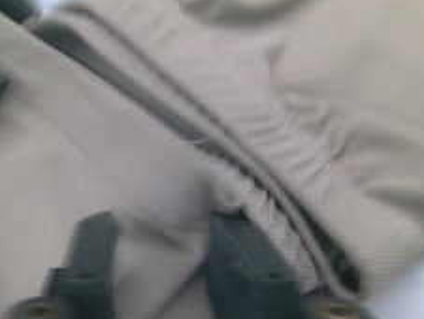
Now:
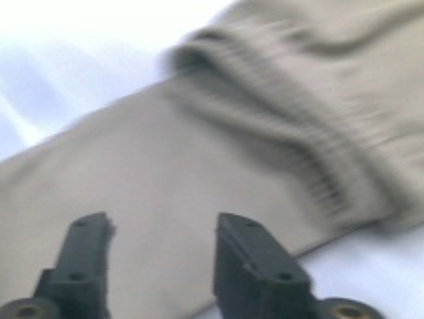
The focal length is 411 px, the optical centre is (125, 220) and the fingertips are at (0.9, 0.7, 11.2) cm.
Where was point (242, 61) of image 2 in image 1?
[121, 43]
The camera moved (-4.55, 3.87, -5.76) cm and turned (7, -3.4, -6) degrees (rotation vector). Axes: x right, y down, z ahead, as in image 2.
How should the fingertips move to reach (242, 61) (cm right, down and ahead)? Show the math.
In image 1: (121, 43)
Lens distortion: small
Without the rotation = (121, 43) rotated by (-7, 3.4, 6) degrees = (160, 101)
Disparity in x = 160 - 242 = -82 px
Pixels from centre = 160 - 125 = 35 px
Depth = (focal length * move right - pixels from centre * move ahead) / disparity = (411 * (-4.55) - 35 * (-5.76)) / (-82) = (-1870.05 - (-201.6)) / (-82) = -1668.45 / (-82) = 20.3 cm
Right of the camera = (x - centre x) * depth / focal length = (242 - 125) * 20.3 / 411 = 5.8 cm
Down from the camera = (y - centre y) * depth / focal length = (61 - 220) * 20.3 / 411 = -7.9 cm
Offset = (right, down, depth) - fingertips = (5.8, -7.9, 20.3) - (0.9, 0.7, 11.2) = (4.9, -8.6, 9.1) cm
Between the fingers? no
